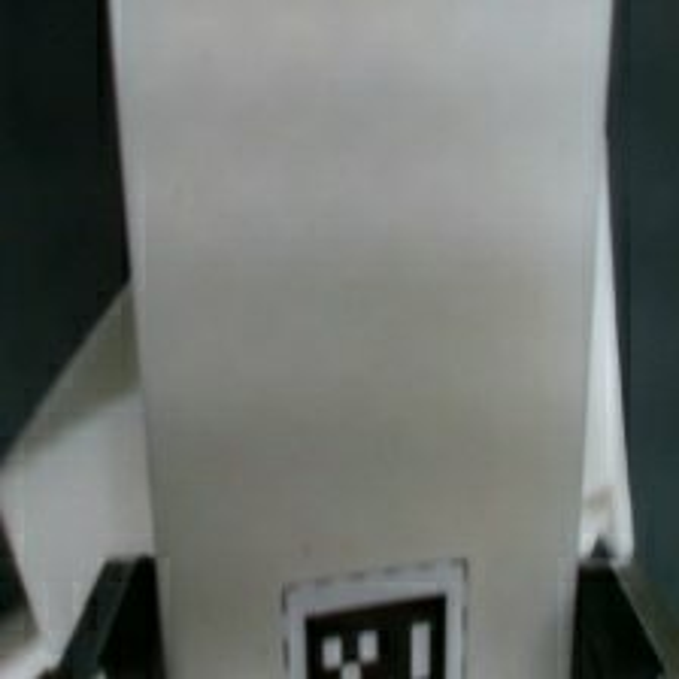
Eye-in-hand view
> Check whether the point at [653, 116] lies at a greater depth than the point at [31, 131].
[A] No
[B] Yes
B
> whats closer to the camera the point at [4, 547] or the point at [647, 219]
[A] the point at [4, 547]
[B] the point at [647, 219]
A
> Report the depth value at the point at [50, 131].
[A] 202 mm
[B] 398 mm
A
